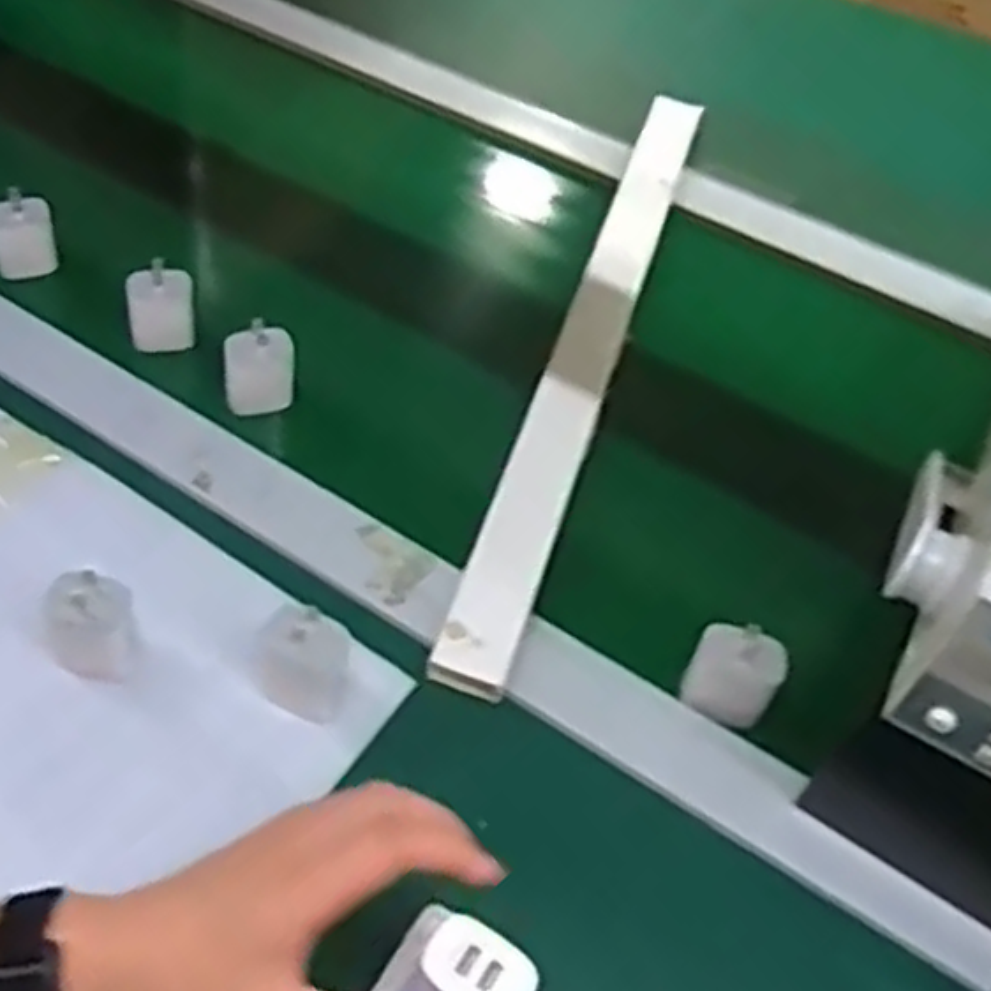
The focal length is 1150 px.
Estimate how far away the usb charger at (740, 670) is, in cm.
59.1
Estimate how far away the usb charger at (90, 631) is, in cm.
57.1
